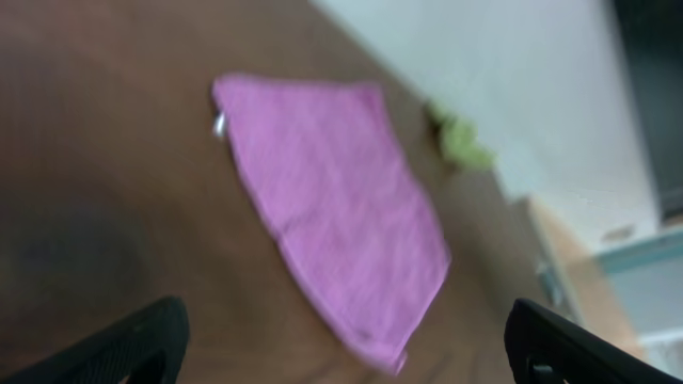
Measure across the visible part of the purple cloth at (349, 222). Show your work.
Actual size ≈ 30.6 cm
Opposite edges: (287, 81), (404, 347)
Apparent size = √((404 − 287)² + (347 − 81)²) = 291 px
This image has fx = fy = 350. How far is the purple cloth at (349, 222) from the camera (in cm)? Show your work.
Depth = focal length × actual size / apparent size = 350 × 30.6 / 291 = 36.8 cm
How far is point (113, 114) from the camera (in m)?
0.21
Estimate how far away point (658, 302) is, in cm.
179.9
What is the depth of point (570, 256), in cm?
134.4
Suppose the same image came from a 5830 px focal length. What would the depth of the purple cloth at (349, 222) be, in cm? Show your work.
Depth = focal length × actual size / apparent size = 5830 × 30.6 / 291 = 613.1 cm
